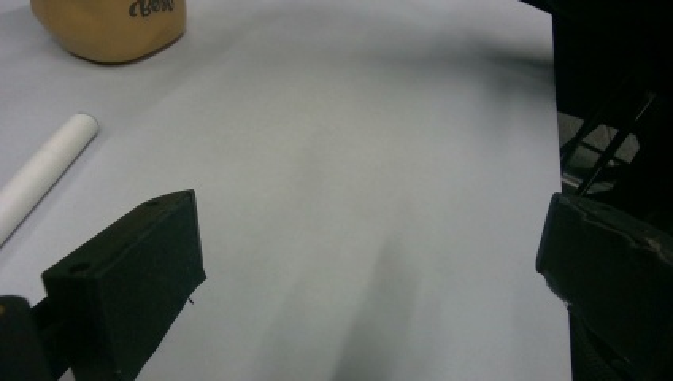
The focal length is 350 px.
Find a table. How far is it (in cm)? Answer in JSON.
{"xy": [381, 143], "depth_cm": 21.7}
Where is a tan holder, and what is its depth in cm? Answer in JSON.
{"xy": [111, 27], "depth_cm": 19.3}
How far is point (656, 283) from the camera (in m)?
0.06
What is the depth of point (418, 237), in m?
0.18
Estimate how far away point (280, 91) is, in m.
0.23
